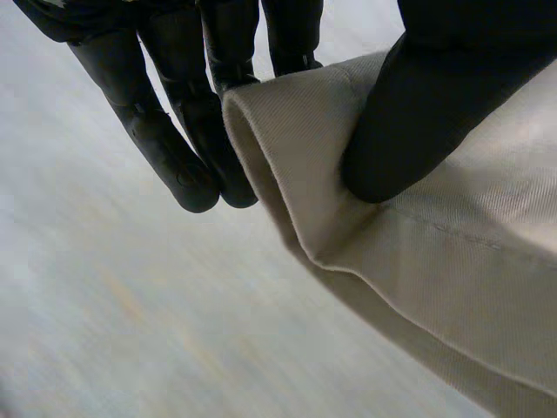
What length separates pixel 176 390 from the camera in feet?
1.68

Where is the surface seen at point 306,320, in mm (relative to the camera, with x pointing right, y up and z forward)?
(41, -163, 513)

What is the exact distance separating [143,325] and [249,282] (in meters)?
0.18

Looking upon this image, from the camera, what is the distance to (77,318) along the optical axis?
552mm

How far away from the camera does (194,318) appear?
1.746ft

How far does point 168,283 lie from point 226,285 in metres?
0.10

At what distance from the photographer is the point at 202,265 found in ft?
1.79

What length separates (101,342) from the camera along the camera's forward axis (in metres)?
0.54

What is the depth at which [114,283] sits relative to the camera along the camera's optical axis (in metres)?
0.56

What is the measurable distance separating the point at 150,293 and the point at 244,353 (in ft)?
0.58

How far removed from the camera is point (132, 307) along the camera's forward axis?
54.6 cm

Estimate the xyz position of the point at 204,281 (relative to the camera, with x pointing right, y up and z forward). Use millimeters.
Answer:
(-118, -111, 541)

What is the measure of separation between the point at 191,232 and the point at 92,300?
0.20 metres

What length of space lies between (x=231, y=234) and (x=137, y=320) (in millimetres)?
201

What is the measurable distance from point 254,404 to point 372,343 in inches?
7.65

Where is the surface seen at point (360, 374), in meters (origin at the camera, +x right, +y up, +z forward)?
(0.116, -0.232, 0.486)

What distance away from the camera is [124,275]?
55.8 centimetres

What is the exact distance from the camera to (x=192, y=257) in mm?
551
